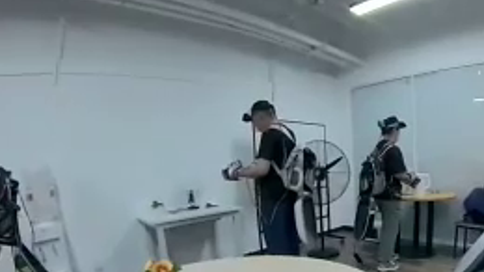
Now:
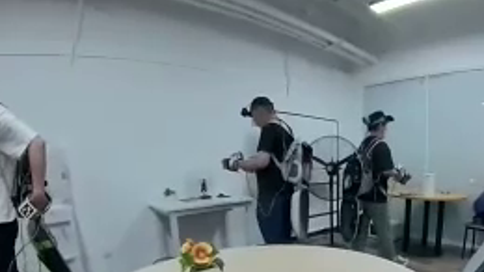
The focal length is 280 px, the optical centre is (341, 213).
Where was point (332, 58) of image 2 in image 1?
[316, 63]
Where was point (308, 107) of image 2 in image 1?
[294, 112]
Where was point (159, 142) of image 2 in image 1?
[145, 155]
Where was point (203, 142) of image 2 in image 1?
[189, 153]
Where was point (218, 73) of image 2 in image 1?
[202, 84]
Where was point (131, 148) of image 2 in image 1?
[117, 162]
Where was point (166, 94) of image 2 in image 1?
[150, 107]
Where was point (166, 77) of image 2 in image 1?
[149, 90]
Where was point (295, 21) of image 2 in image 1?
[275, 28]
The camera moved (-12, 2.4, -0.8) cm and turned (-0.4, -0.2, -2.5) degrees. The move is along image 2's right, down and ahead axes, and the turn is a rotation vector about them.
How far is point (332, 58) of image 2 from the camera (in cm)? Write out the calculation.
Match in image 1: (316, 63)
Lens distortion: too large to triangulate
Estimated depth ≈ 414.0 cm
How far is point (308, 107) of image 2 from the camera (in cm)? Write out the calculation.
Match in image 1: (294, 112)
Lens distortion: small
Without the rotation = (294, 112) rotated by (0.4, 0.2, 2.5) degrees = (299, 108)
Disparity in x = 299 − 308 = -9 px, too small to triangulate
Estimated depth ≈ 387.7 cm
